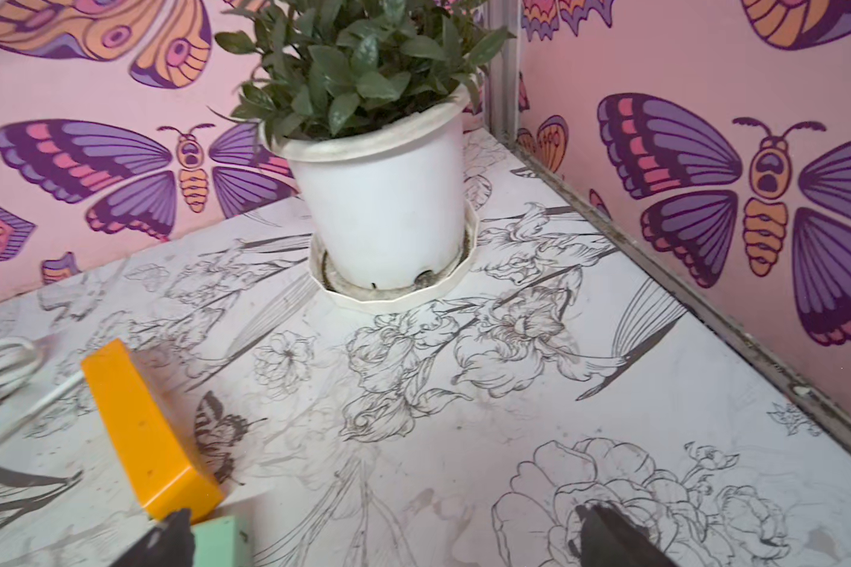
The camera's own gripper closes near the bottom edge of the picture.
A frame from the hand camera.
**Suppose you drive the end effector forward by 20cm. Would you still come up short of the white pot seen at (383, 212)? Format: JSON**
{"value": true}

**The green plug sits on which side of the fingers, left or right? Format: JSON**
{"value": "left"}

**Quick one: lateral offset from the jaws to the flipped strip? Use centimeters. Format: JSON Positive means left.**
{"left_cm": 15.6}

